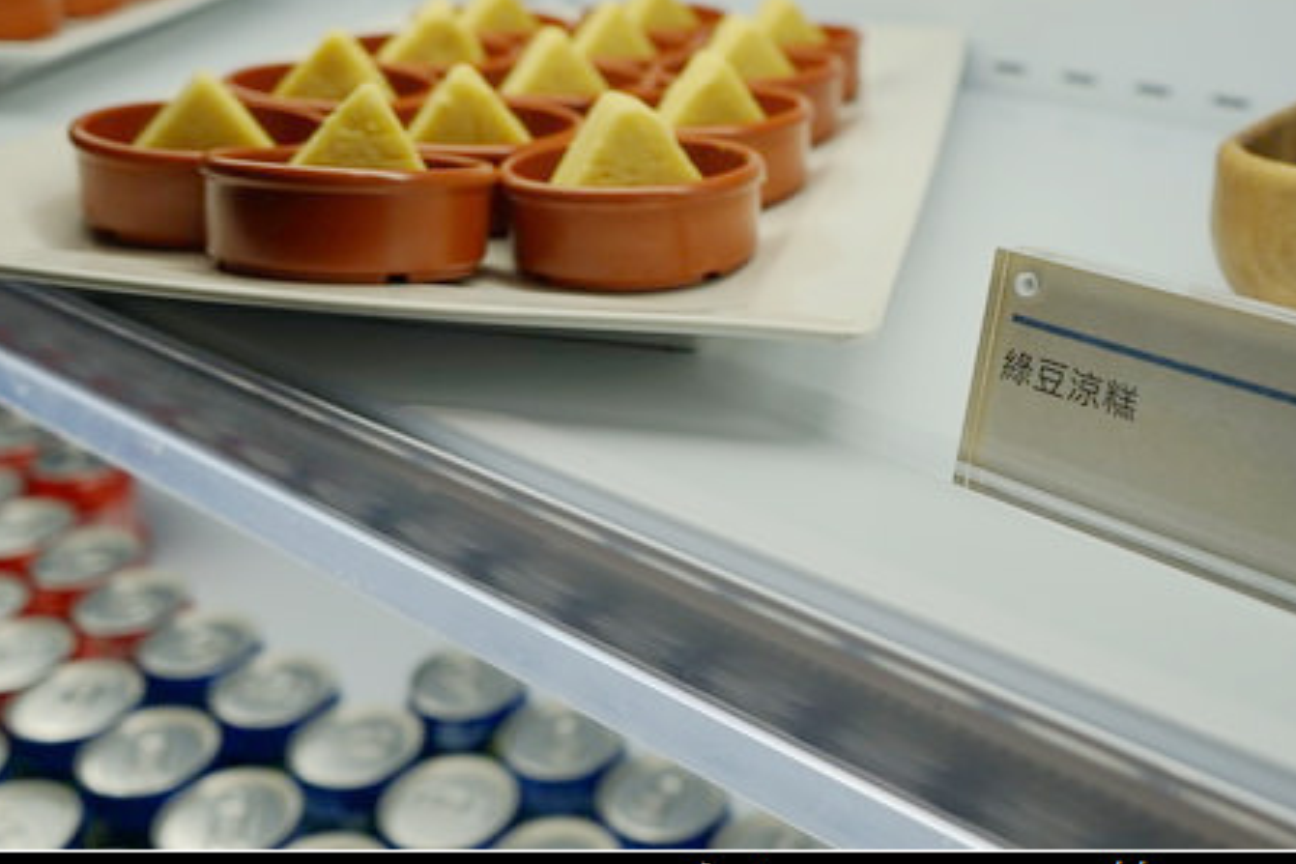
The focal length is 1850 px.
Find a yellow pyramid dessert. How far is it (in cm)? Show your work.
Position in the image: (624, 149)
Opposite edges: (566, 149), (694, 163)
Size in the image = √((694 - 566)² + (163 - 149)²) = 129 px
Actual size ≈ 4.3 cm
Depth = focal length · actual size / size in the image = 1850 · 4.3 / 129 = 61.7 cm
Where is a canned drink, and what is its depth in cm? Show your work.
Position in the image: (230, 813)
Opposite edges: (152, 827), (300, 798)
Size in the image = √((300 - 152)² + (827 - 798)²) = 151 px
Actual size ≈ 6.2 cm
Depth = focal length · actual size / size in the image = 1850 · 6.2 / 151 = 76.0 cm
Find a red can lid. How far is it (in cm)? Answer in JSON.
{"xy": [15, 529], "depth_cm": 91.1}
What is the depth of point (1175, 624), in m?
0.488
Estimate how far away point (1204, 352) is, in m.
0.486
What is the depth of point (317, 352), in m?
0.629
